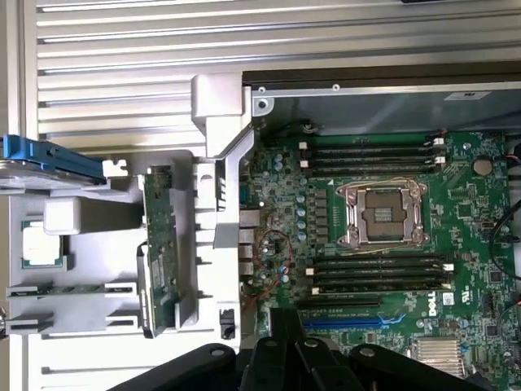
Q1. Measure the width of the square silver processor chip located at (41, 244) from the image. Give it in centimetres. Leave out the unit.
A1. 4.6

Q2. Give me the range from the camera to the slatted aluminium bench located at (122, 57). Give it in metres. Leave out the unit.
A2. 0.394

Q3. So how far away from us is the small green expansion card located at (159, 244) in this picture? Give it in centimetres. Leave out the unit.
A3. 31.2

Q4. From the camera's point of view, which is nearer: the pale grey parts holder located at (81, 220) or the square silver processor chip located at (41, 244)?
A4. pale grey parts holder

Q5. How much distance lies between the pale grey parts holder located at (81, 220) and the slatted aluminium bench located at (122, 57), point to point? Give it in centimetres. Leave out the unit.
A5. 24.8

